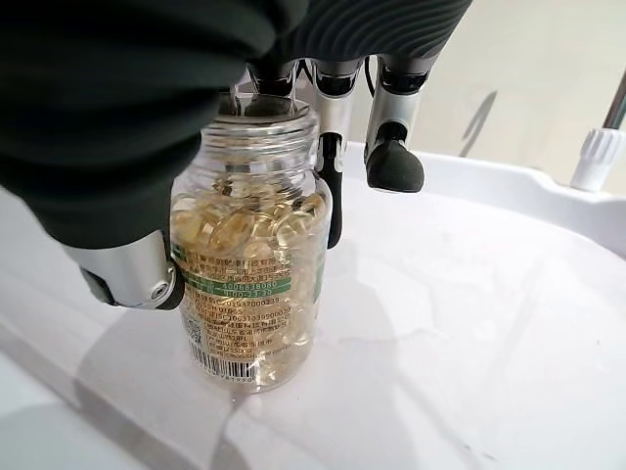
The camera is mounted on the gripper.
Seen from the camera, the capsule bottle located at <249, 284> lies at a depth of 8.8cm.
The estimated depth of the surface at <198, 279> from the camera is 8.6cm.
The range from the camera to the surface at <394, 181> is 9.8cm.
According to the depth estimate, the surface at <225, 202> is 8.1cm from the camera.
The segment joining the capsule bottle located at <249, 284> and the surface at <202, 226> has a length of 2.1cm.
